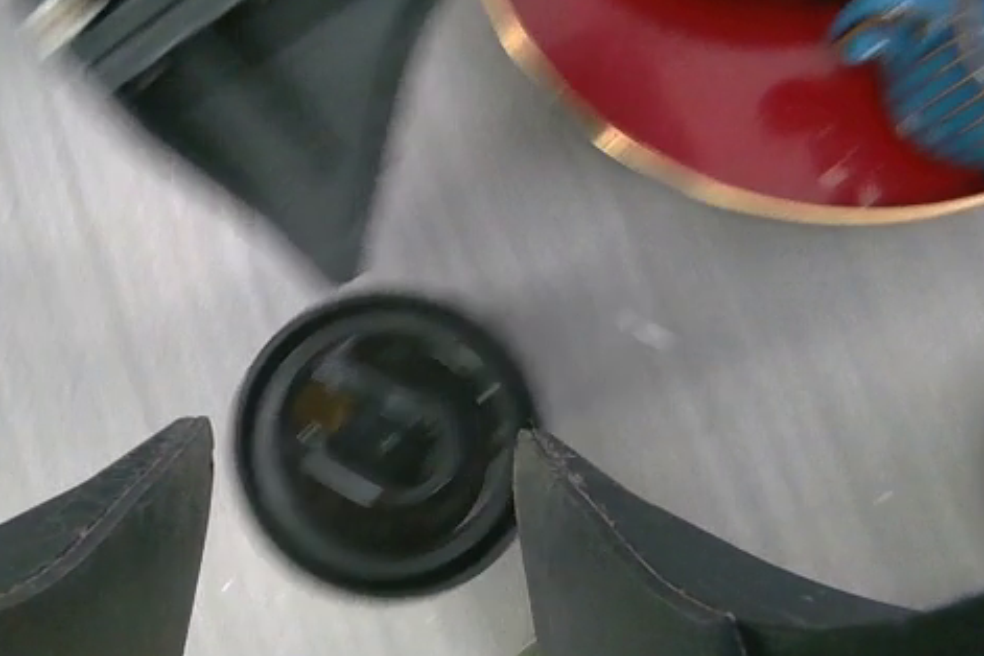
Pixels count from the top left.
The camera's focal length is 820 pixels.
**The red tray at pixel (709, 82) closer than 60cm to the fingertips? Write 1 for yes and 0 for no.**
1

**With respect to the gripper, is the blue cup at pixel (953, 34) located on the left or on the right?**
right

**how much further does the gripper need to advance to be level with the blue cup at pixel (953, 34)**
0.177m

